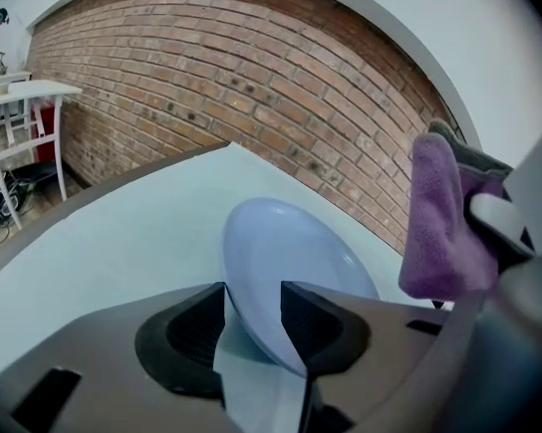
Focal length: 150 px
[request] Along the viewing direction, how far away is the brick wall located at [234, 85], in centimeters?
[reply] About 39.8 cm.
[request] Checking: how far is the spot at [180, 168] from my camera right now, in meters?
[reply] About 0.223 m.
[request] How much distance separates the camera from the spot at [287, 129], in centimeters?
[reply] About 47.8 cm.
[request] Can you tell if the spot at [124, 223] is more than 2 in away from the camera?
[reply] Yep.
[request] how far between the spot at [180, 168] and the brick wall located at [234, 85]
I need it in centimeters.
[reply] About 40.8 cm.
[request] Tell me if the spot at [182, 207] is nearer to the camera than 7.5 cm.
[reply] Nope.
